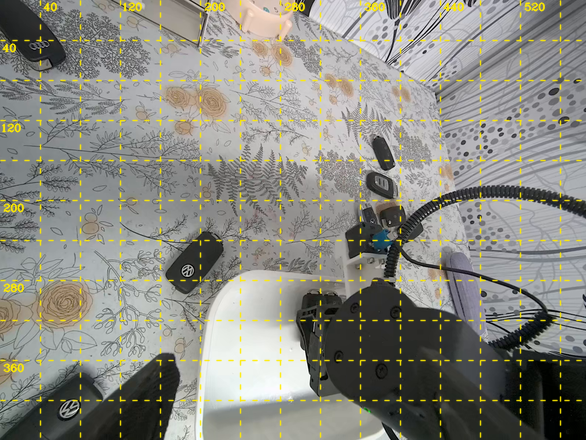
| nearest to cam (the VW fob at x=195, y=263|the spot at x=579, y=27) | the VW fob at x=195, y=263 |
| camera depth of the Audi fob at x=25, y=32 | 231 mm |
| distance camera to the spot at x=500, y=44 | 625 mm |
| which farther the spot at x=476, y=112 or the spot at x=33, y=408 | the spot at x=476, y=112 |
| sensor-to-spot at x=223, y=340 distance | 275 mm |
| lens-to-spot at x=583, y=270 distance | 515 mm |
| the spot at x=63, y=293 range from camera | 219 mm |
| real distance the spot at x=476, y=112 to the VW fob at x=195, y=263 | 815 mm |
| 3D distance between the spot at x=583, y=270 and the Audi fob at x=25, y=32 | 941 mm |
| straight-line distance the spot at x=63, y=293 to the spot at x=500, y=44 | 958 mm |
